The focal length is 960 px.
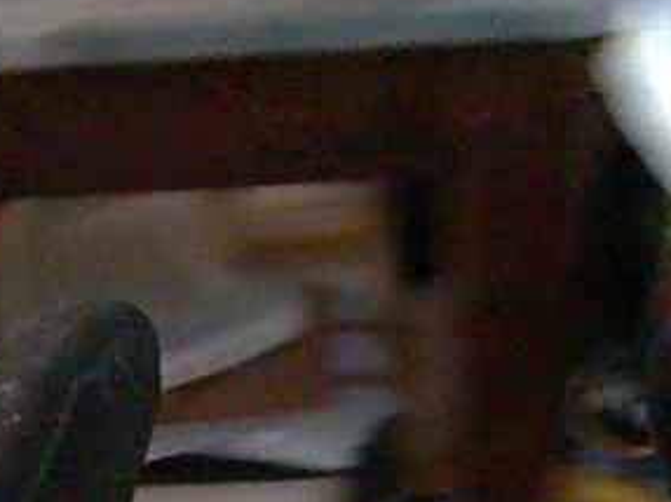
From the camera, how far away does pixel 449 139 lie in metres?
0.446

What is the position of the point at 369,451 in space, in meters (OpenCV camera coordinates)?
(0.031, 0.185, 0.868)

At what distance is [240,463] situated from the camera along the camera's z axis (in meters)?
0.863

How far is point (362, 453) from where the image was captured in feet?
2.814

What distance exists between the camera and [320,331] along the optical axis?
91.8 centimetres

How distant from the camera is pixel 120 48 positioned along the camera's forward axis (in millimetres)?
430

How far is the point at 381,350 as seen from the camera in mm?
894

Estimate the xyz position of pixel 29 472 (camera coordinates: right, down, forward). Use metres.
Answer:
(-0.022, 0.016, 0.067)

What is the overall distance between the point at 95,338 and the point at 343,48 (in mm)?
354

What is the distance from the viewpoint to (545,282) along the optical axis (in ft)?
1.582

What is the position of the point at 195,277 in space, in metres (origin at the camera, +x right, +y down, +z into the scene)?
(-0.137, 0.027, 0.940)

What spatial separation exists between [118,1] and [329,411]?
499 mm

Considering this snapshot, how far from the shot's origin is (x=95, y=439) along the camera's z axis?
0.080 m

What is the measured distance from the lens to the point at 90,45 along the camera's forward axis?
0.429 meters
